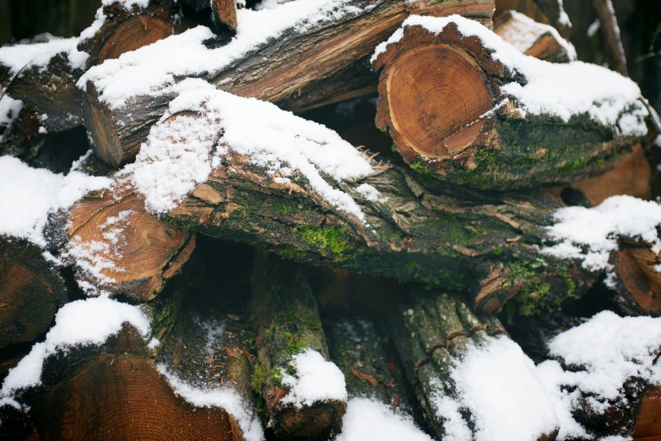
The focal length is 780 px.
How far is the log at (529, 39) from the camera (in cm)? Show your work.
Edge pixels: (493, 21), (576, 56)
True size ≈ 14.7 cm
Apparent size = √((576 − 493)² + (56 − 21)²) = 90 px
Distance from the camera = focal length × true size ÷ apparent size = 780 × 14.7 ÷ 90 = 127.4 cm
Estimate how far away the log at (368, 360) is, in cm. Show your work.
Edge pixels: (325, 318), (411, 417)
True size ≈ 19.9 cm
Apparent size = √((411 − 325)² + (417 − 318)²) = 131 px
Distance from the camera = focal length × true size ÷ apparent size = 780 × 19.9 ÷ 131 = 118.5 cm
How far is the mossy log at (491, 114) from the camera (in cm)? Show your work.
Edge pixels: (374, 52), (634, 146)
True size ≈ 36.7 cm
Apparent size = √((634 − 374)² + (146 − 52)²) = 276 px
Distance from the camera = focal length × true size ÷ apparent size = 780 × 36.7 ÷ 276 = 103.7 cm
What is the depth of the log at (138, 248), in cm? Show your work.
Edge pixels: (73, 204), (166, 280)
True size ≈ 15.5 cm
Apparent size = √((166 − 73)² + (280 − 204)²) = 120 px
Distance from the camera = focal length × true size ÷ apparent size = 780 × 15.5 ÷ 120 = 100.8 cm
